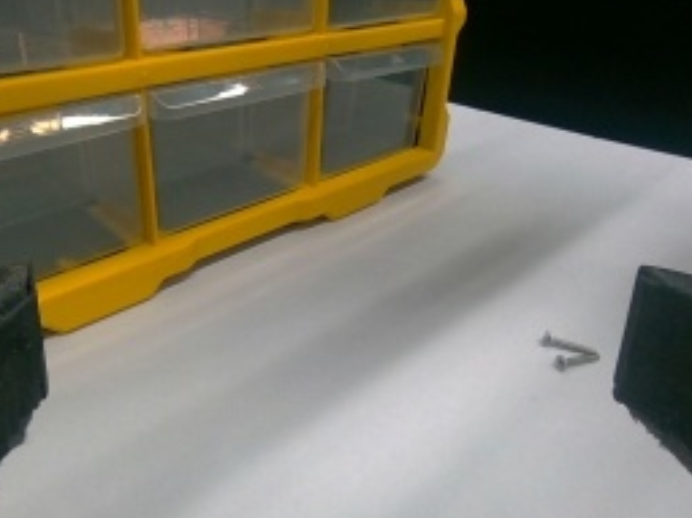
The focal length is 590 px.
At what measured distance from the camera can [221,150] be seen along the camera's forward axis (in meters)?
0.321

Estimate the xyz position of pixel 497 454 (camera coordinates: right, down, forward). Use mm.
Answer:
(59, 76, 240)

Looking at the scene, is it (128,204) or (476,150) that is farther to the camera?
(476,150)

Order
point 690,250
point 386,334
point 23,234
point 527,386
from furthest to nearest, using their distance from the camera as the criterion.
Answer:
point 690,250, point 386,334, point 527,386, point 23,234

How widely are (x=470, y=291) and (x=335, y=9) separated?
180mm

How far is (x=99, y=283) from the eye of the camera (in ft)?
0.909

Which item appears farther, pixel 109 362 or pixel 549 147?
pixel 549 147

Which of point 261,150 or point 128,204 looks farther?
point 261,150

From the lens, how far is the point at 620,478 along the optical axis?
23.6 centimetres

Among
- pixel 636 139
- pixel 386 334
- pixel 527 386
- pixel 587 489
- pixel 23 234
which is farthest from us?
pixel 636 139

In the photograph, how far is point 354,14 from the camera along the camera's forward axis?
354 mm

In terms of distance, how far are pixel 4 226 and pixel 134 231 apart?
66 mm

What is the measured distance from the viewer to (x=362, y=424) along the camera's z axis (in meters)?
0.246

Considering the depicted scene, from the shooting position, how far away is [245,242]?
14.33 inches

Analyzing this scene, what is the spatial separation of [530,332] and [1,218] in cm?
25.9

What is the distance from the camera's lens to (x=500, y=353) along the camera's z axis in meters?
0.295

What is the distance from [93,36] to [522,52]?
21.02 inches

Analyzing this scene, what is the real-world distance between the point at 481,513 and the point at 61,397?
17.2 centimetres

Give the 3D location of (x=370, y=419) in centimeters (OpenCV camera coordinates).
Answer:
(0.9, 6.6, 24.9)

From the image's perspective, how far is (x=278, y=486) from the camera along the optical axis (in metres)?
0.215

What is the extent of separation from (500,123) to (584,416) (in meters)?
0.409

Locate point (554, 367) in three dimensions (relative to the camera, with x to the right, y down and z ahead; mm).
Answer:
(96, 51, 290)

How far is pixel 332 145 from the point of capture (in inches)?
15.25
